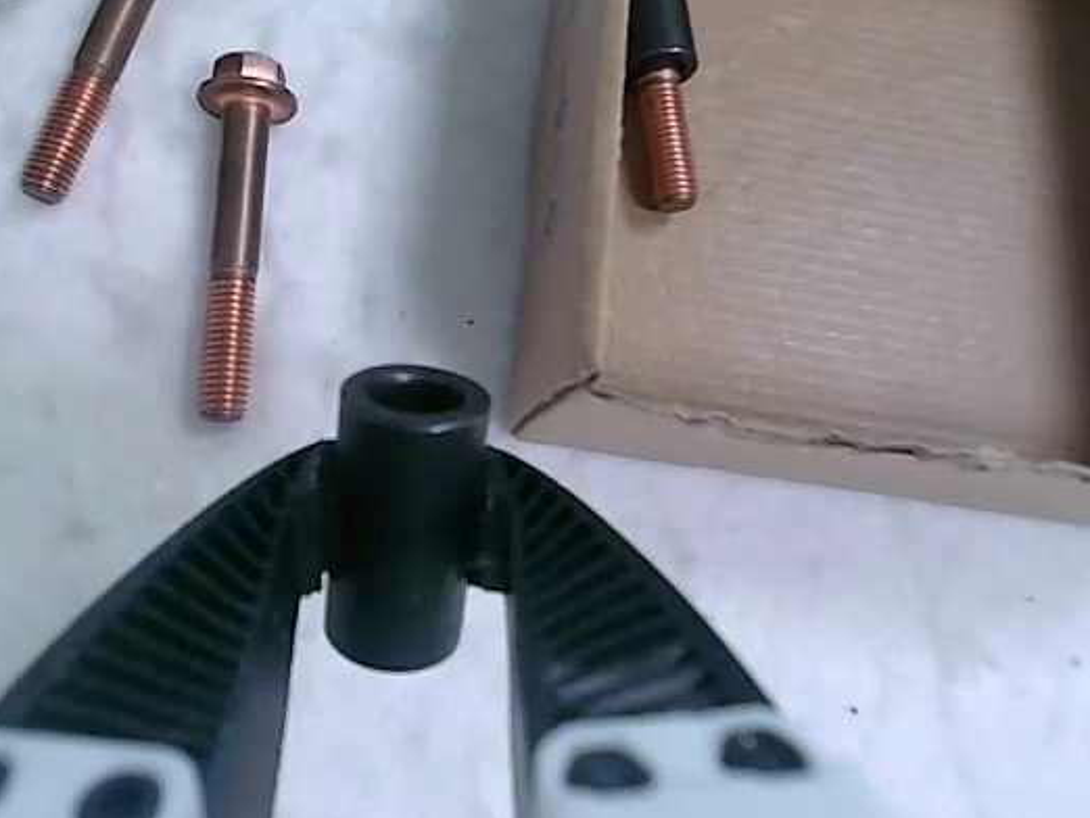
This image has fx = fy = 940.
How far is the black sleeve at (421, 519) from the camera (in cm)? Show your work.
Actual span: about 2.1 cm
Edge pixels: (326, 512), (486, 525)
Apparent span = sqrt((486 - 326)^2 + (525 - 512)^2) = 161 px
Distance = focal length * actual span / apparent span = 940 * 2.1 / 161 = 12.3 cm
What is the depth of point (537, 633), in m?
0.09
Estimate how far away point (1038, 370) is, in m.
0.21
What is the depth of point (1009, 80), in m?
0.23
